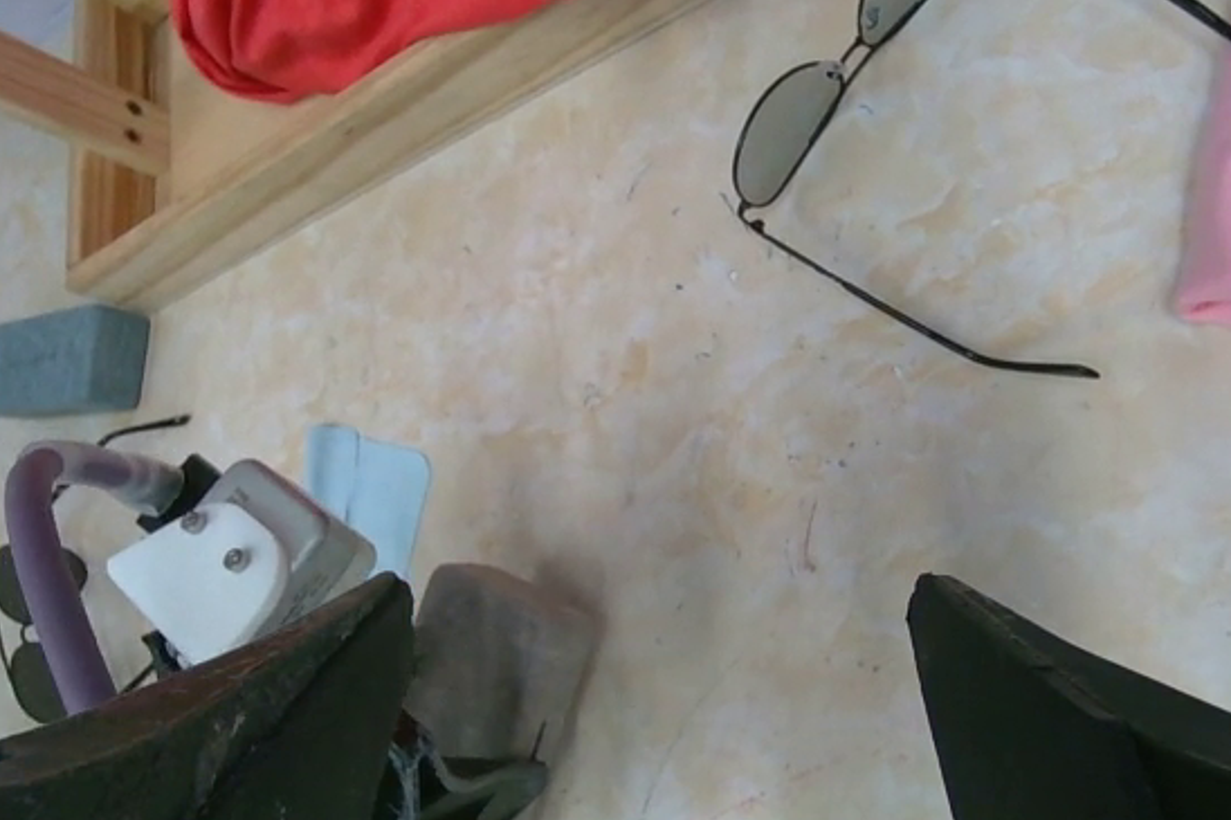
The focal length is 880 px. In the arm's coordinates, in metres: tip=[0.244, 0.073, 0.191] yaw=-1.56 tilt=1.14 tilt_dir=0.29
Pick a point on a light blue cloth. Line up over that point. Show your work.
Light blue cloth: pixel (371, 484)
Where the gripper would land: (942, 619)
Gap right in the picture ≈ -0.290 m
Gap up in the picture ≈ 0.071 m
Picture right, in the arm's axes = (cos(yaw), sin(yaw)) = (cos(-1.56), sin(-1.56)) = (0.011, -1.000)
Picture up, in the arm's axes = (-sin(yaw), cos(yaw)) = (1.000, 0.011)
Move = gap right × picture right + gap up × picture up = -0.290 × (0.011, -1.000) + 0.071 × (1.000, 0.011) = (0.068, 0.291) m
Target = tip + move = (0.244, 0.073) + (0.068, 0.291) = (0.312, 0.364) m
Length of the move = √(0.068² + 0.291²) = 0.299 m
Lined up to begin with (within 0.02 m)? 0.299 ≥ 0.02, so no
